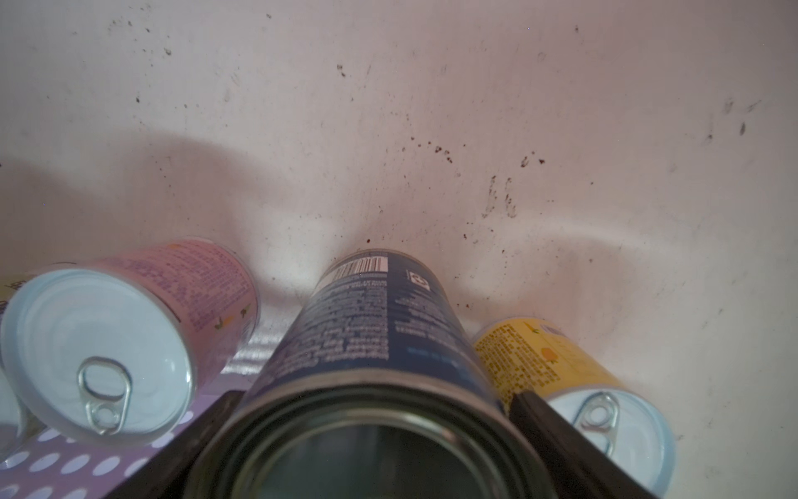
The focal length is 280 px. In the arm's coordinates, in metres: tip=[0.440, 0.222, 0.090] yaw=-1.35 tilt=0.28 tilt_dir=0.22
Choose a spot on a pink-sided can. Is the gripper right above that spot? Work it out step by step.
Pink-sided can: pixel (120, 331)
Where the gripper would land: (388, 314)
Gap right in the image ~ -0.105 m
Gap up in the image ~ 0.017 m (measured in the arm's xy plane; from this camera angle, the point appears below the landing spot)
Image right, in the arm's axes = (cos(yaw), sin(yaw)) = (cos(-1.35), sin(-1.35)) = (0.219, -0.976)
Image up, in the arm's axes = (-sin(yaw), cos(yaw)) = (0.976, 0.219)
Move = gap right * image right + gap up * image up = -0.105 * (0.219, -0.976) + 0.017 * (0.976, 0.219) = (-0.006, 0.106) m
New position = tip + move = (0.440, 0.222) + (-0.006, 0.106) = (0.434, 0.328) m
Length of the move = sqrt((-0.006)**2 + 0.106**2) = 0.106 m
Lined up (within 0.02 m)? 0.106 >= 0.02, so no
